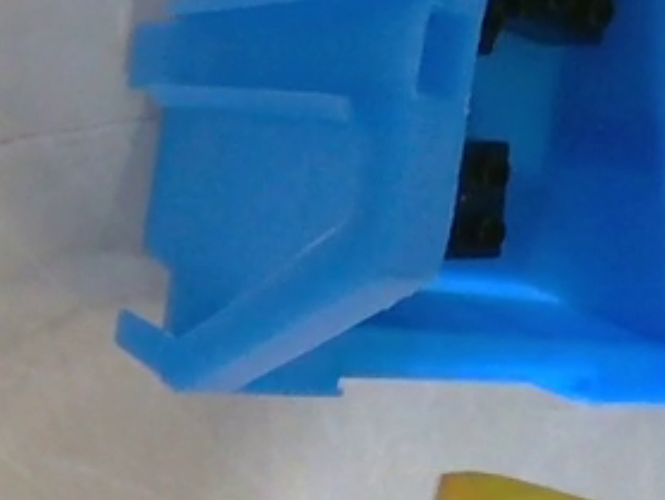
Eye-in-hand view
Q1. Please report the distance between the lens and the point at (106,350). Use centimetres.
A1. 23.4

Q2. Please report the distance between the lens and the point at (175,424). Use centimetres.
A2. 24.8

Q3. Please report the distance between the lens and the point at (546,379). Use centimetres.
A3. 24.5

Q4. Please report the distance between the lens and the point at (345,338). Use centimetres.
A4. 20.3

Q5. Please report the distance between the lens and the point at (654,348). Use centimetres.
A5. 25.8

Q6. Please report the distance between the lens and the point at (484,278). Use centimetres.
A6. 28.6

